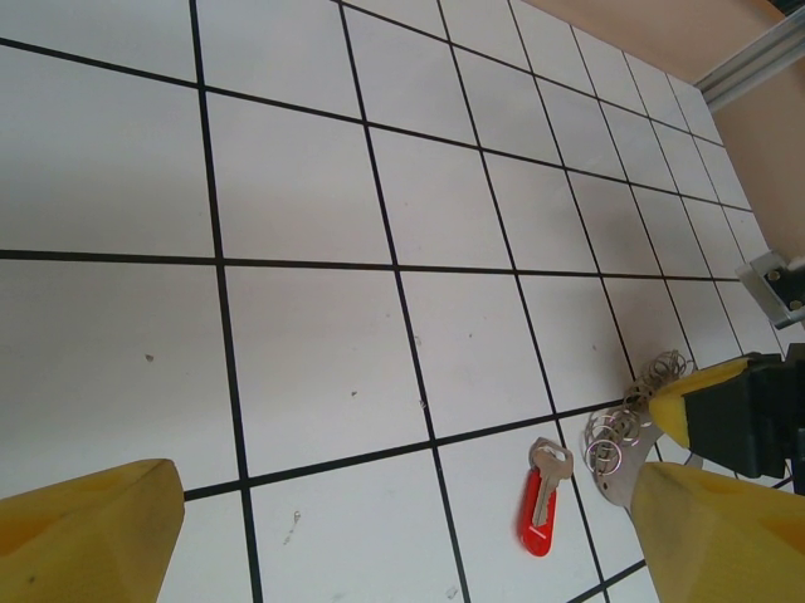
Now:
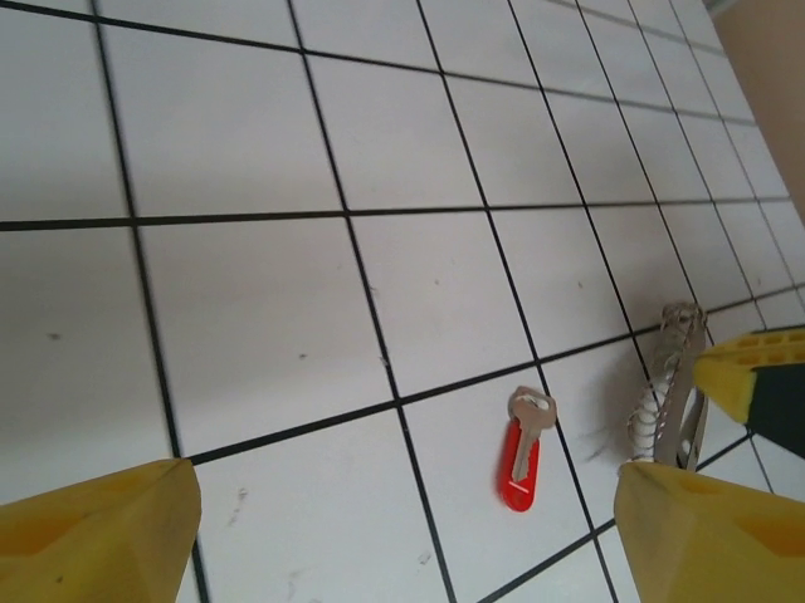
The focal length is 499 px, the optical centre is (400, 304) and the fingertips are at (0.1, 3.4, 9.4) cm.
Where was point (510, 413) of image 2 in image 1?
[531, 462]
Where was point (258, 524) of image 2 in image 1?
[308, 546]
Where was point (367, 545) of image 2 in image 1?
[402, 575]
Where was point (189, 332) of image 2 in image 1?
[258, 363]
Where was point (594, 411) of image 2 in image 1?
[605, 467]
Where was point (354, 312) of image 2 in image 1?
[399, 357]
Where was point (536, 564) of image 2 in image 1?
out of view
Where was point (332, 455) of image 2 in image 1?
[375, 487]
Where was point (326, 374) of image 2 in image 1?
[373, 412]
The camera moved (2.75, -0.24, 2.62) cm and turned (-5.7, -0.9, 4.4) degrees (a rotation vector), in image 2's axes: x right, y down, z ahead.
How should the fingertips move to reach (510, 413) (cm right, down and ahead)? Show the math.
Match in image 1: (531, 462)
Lens distortion: small
Without the rotation = (531, 462) rotated by (5.7, 0.9, -4.4) degrees = (546, 399)
Disparity in x = 546 − 510 = 36 px
Pixels from centre = 546 − 400 = 146 px
Depth = (focal length × move right − pixels from centre × move ahead) / disparity = (499 × 2.75 − 146 × 2.62) / 36 = (1372.25 − 382.52) / 36 = 989.73 / 36 = 27.5 cm
Right of the camera = (x − centre x) × depth / focal length = (510 − 400) × 27.5 / 499 = 6.1 cm
Down from the camera = (y − centre y) × depth / focal length = (413 − 304) × 27.5 / 499 = 6.0 cm
Offset = (right, down, depth) − fingertips = (6.1, 6.0, 27.5) − (0.1, 3.4, 9.4) = (6.0, 2.6, 18.1) cm
Would closing now pinch that exact spot? no
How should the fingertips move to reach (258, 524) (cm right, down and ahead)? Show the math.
Match in image 1: (308, 546)
Lens distortion: small
Without the rotation = (308, 546) rotated by (5.7, 0.9, -4.4) degrees = (336, 493)
Disparity in x = 336 − 258 = 78 px
Pixels from centre = 336 − 400 = -64 px
Depth = (focal length × move right − pixels from centre × move ahead) / disparity = (499 × 2.75 − (-64) × 2.62) / 78 = (1372.25 − (-167.68)) / 78 = 1539.93 / 78 = 19.7 cm
Right of the camera = (x − centre x) × depth / focal length = (258 − 400) × 19.7 / 499 = -5.6 cm
Down from the camera = (y − centre y) × depth / focal length = (524 − 304) × 19.7 / 499 = 8.7 cm
Offset = (right, down, depth) − fingertips = (-5.6, 8.7, 19.7) − (0.1, 3.4, 9.4) = (-5.7, 5.3, 10.3) cm
Would closing now pinch that exact spot? no
